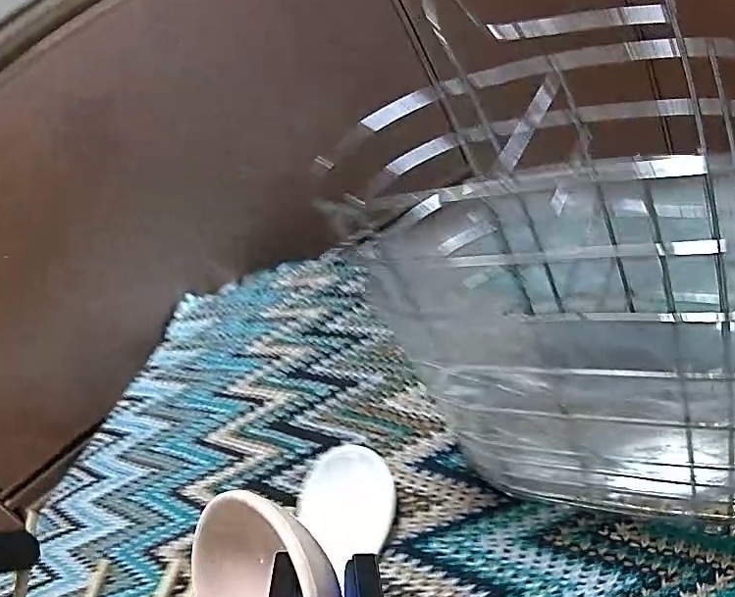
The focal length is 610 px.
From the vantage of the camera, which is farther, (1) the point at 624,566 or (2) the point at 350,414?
(2) the point at 350,414

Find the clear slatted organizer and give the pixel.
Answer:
[615, 357]

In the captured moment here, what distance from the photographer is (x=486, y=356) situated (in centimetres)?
16.7

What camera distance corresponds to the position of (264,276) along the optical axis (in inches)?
18.76

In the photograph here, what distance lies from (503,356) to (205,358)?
0.30 m

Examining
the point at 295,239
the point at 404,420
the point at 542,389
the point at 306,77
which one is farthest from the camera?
the point at 295,239

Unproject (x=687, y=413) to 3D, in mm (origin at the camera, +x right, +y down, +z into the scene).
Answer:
(84, 26, 141)

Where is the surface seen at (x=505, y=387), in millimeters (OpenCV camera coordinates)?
(40, 25, 172)

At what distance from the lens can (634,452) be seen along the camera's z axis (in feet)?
0.53

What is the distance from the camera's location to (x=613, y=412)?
155 mm

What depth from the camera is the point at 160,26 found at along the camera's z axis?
43.1cm

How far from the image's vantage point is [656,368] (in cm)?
13.7

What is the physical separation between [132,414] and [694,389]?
37.1 centimetres

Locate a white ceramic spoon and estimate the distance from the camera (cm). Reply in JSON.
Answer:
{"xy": [348, 495], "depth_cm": 23.7}

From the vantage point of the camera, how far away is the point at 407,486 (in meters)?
0.24

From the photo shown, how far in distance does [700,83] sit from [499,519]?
0.73m

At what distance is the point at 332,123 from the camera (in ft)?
1.71

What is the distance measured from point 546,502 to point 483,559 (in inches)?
1.22

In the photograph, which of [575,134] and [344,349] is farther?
[575,134]
